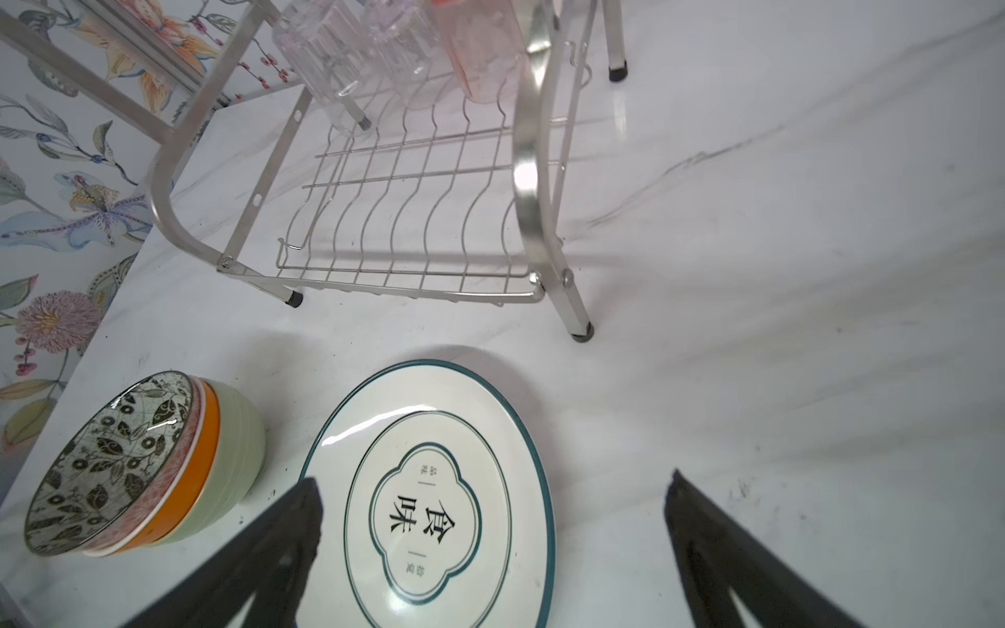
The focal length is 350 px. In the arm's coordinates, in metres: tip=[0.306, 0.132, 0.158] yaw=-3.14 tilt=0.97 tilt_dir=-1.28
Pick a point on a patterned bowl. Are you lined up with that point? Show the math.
Patterned bowl: pixel (120, 456)
Where the gripper would land if lowered straight down: (576, 484)
Error right in the image ≈ -0.352 m
Error up in the image ≈ 0.019 m
Image right, in the arm's axes = (cos(yaw), sin(yaw)) = (cos(-3.14), sin(-3.14)) = (-1.000, -0.002)
Image up, in the arm's axes = (-sin(yaw), cos(yaw)) = (0.002, -1.000)
Move = error right × image right + error up × image up = -0.352 × (-1.000, -0.002) + 0.019 × (0.002, -1.000) = (0.352, -0.018) m
New position = tip + move = (0.306, 0.132) + (0.352, -0.018) = (0.658, 0.114) m
Distance to move = √(0.352² + (-0.018)²) = 0.352 m
Lined up (within 0.02 m)? 0.352 ≥ 0.02, so no
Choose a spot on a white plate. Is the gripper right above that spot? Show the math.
White plate: pixel (437, 524)
Where the gripper would land if lowered straight down: (576, 484)
Error right in the image ≈ -0.096 m
Error up in the image ≈ -0.023 m
Image right, in the arm's axes = (cos(yaw), sin(yaw)) = (cos(-3.14), sin(-3.14)) = (-1.000, -0.002)
Image up, in the arm's axes = (-sin(yaw), cos(yaw)) = (0.002, -1.000)
Move = error right × image right + error up × image up = -0.096 × (-1.000, -0.002) + (-0.023) × (0.002, -1.000) = (0.096, 0.023) m
New position = tip + move = (0.306, 0.132) + (0.096, 0.023) = (0.402, 0.155) m
Distance to move = √(0.096² + 0.023²) = 0.099 m
Lined up (within 0.02 m)? 0.099 ≥ 0.02, so no
